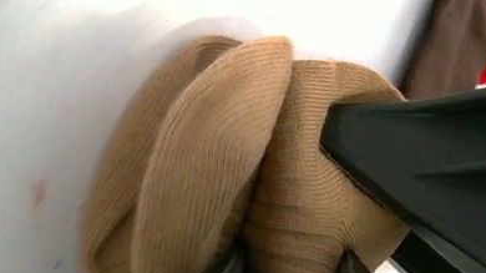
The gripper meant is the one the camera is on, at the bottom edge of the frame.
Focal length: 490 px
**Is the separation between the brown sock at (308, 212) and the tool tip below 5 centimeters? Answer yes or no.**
Yes

